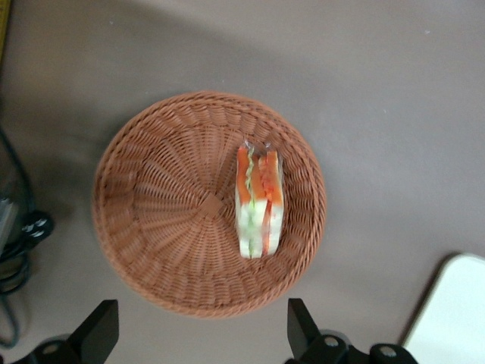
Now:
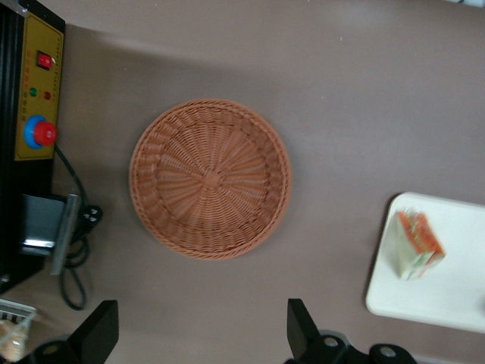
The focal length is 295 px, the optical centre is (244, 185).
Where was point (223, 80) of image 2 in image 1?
[250, 67]
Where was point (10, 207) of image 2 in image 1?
out of view
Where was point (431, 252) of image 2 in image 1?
out of view
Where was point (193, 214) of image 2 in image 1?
[178, 248]
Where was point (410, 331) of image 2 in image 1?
out of view
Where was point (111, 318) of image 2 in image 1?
on the gripper
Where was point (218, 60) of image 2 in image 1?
[248, 36]
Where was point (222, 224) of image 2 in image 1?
[216, 267]
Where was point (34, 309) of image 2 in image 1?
out of view
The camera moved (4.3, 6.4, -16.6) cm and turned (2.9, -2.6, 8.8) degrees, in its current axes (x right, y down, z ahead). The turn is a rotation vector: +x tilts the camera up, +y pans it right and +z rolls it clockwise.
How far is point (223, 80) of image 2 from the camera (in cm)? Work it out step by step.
Same point in image 1: (250, 67)
Lens distortion: small
With the camera's turn undone = (250, 67) rotated by (-2.9, 2.6, -8.8) degrees = (246, 83)
Shift in x = 246 - 223 = 23 px
Pixels from centre = 246 - 244 = 2 px
Depth = (focal length · move right - pixels from centre · move ahead) / shift = (295 · 4.3 - 2 · (-16.6)) / 23 = (1268.5 - (-33.2)) / 23 = 1301.7 / 23 = 56.6 cm
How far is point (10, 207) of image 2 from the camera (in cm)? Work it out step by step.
Same point in image 1: out of view, so can't triangulate
Estimated depth ≈ 46.5 cm
